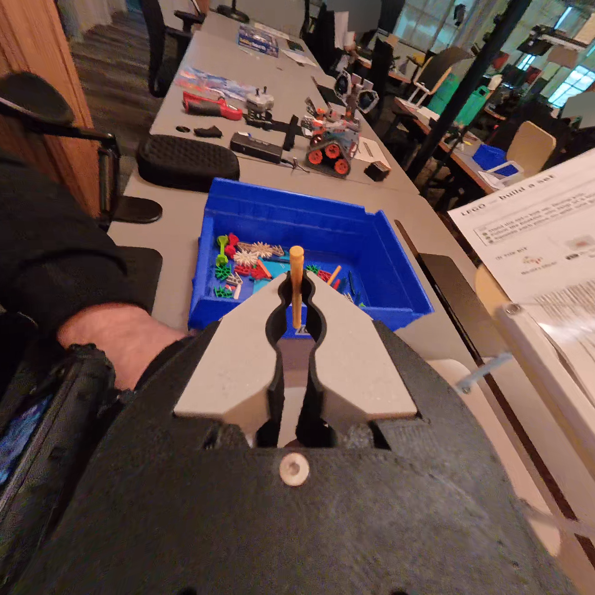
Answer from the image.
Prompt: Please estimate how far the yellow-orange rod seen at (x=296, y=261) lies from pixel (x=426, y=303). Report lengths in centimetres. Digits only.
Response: 27.0

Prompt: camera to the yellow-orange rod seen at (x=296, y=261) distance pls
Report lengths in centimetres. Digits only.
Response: 11.2

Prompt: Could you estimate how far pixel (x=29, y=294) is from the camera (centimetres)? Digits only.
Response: 20.9

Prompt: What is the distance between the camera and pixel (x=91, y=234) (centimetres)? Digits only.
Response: 24.6

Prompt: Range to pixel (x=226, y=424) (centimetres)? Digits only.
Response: 6.2

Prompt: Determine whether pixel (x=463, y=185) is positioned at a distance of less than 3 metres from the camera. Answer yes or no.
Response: Yes.

